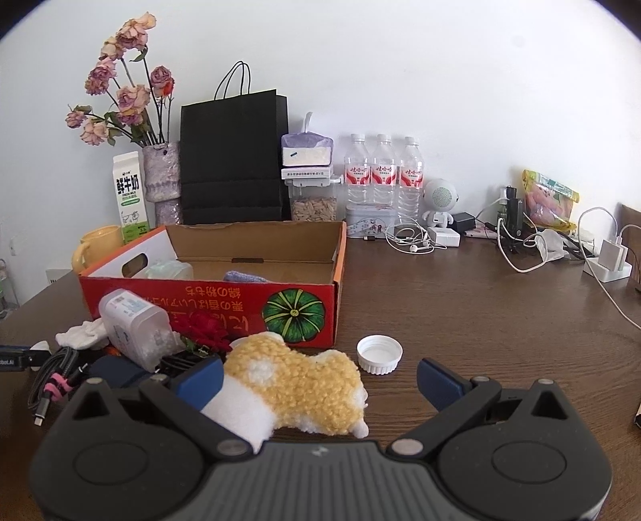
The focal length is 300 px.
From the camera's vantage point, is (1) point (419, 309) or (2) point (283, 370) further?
(1) point (419, 309)

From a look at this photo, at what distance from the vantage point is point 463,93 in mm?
554

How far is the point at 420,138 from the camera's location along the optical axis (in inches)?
24.62

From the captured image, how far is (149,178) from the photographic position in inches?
24.12

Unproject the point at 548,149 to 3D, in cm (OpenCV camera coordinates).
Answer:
(61.7, -38.2, 56.8)

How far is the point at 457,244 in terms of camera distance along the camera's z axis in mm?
573

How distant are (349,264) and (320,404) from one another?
13.30 inches

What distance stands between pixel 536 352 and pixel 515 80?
2.331ft

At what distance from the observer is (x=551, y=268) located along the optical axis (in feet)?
1.586

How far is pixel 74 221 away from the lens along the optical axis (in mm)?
821

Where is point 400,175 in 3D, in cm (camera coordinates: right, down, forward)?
(18.1, -26.2, 63.2)

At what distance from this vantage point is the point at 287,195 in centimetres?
63.7

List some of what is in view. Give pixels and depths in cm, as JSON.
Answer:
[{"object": "yellow-and-white plush toy", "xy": [296, 386], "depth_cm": 17.9}, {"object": "red printed cardboard box", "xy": [224, 304], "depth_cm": 27.3}]

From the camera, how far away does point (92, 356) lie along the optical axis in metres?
0.255

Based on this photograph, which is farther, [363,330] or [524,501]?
[363,330]

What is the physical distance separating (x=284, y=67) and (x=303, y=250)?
495mm

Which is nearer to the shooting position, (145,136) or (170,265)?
(170,265)

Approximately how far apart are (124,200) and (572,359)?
89.6cm
